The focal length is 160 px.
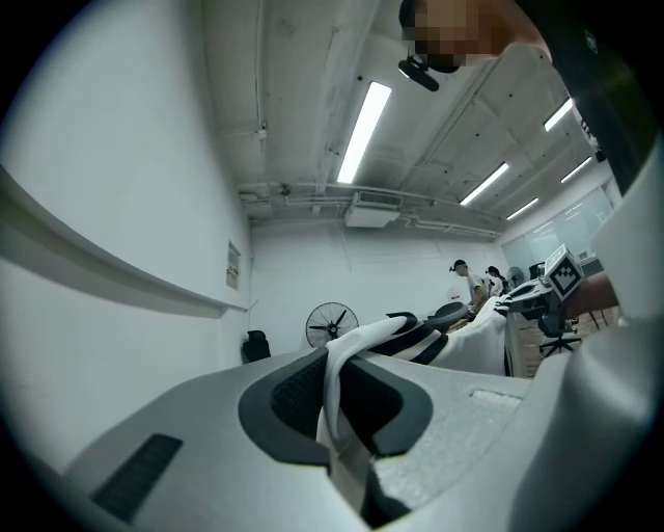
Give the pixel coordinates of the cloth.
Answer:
(337, 356)

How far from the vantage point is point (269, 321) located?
2.323m

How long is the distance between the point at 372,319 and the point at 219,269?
8.223 ft

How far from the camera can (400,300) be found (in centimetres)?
299.8

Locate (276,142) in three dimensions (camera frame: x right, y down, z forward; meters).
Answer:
(-0.731, -1.624, 1.682)

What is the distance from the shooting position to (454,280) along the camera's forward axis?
3.554 m

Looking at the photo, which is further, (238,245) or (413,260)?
(413,260)

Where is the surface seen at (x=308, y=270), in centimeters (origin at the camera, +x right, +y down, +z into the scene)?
(-42.3, 7.5, 277.9)

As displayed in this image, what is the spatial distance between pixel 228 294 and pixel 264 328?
3.116 ft

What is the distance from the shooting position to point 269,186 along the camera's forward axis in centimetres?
211.2

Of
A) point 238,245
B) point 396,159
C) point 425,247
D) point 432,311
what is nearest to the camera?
point 238,245

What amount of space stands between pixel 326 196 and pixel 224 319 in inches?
95.19

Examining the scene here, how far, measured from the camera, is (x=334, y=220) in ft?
10.580

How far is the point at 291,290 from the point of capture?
258.8 centimetres

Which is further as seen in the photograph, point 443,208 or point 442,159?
point 443,208

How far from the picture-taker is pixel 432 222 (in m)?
3.104

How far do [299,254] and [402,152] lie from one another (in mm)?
2546

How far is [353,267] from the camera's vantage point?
3004mm
